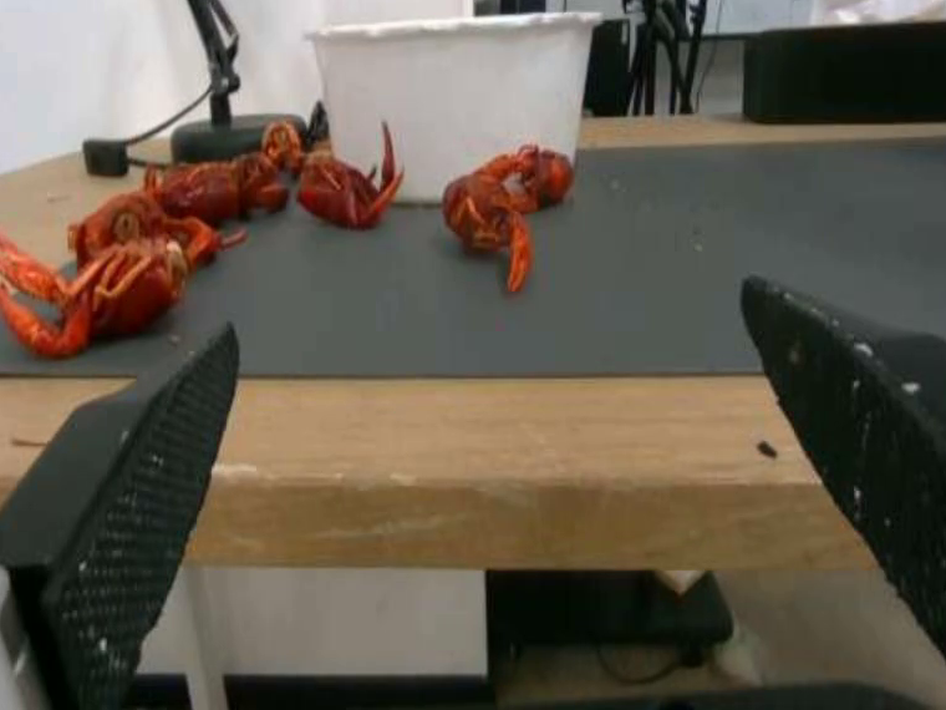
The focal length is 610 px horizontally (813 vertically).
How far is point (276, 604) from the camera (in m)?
1.00
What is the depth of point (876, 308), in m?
0.24
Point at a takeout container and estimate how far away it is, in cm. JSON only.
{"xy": [466, 91], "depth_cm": 38.0}
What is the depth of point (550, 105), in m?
0.40
